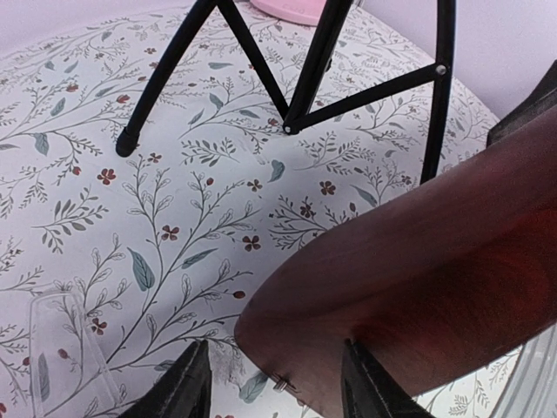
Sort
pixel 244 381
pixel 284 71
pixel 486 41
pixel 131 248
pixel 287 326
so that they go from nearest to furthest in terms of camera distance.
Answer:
pixel 287 326 → pixel 244 381 → pixel 131 248 → pixel 284 71 → pixel 486 41

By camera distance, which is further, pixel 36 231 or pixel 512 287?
pixel 36 231

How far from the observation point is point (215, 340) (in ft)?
0.588

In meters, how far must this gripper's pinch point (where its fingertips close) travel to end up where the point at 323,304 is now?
0.025

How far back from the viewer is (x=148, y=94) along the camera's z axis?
19.7 centimetres

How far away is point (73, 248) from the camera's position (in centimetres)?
18.4

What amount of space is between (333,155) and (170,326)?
0.222 metres

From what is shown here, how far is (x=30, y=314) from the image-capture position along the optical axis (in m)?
0.149

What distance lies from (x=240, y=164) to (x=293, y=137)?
7.0 centimetres

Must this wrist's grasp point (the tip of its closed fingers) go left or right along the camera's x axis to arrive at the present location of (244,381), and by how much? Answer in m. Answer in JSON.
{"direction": "left", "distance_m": 0.021}

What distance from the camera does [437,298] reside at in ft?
0.225

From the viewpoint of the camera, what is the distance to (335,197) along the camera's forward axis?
0.270m

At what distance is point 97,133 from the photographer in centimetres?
24.4

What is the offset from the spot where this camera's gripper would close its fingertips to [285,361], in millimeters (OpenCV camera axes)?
(4, 32, 51)

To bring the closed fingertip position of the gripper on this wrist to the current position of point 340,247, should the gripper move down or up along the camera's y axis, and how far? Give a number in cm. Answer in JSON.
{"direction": "up", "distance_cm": 3.3}

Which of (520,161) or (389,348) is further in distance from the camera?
(389,348)

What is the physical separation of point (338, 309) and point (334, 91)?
0.338 m

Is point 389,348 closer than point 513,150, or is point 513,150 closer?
point 513,150

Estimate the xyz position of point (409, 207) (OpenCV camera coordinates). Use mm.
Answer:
(49, 1, 101)

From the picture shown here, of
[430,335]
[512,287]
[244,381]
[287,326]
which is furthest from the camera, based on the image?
[244,381]

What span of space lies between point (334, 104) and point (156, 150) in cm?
16.1

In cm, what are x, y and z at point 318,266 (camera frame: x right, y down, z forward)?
(1.9, 2.8, 13.5)

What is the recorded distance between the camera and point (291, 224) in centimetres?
24.2

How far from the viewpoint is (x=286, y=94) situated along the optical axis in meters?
0.339

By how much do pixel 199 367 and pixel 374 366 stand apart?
0.053 m

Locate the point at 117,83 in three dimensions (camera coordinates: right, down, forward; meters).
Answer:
(-0.181, -0.140, 0.288)

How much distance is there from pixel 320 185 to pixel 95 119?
0.768 ft
